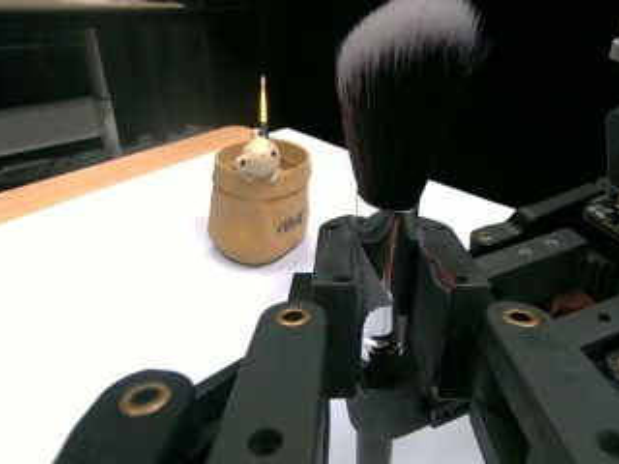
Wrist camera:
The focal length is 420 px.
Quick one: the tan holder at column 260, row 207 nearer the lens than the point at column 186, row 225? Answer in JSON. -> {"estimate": true}
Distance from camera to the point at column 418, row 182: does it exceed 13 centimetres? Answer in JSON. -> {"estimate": false}
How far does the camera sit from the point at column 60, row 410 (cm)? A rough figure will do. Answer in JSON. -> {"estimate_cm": 23}
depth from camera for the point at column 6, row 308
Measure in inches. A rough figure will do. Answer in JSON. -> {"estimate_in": 11}
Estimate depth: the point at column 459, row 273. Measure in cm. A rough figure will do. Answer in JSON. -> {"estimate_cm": 8}
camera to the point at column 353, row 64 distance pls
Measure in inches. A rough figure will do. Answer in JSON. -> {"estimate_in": 3}
